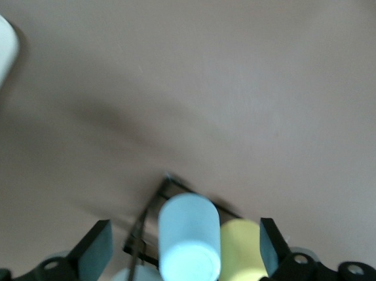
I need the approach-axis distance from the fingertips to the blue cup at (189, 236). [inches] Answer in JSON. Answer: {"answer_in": 3.0}
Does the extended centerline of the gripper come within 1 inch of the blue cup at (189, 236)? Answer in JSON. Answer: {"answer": false}
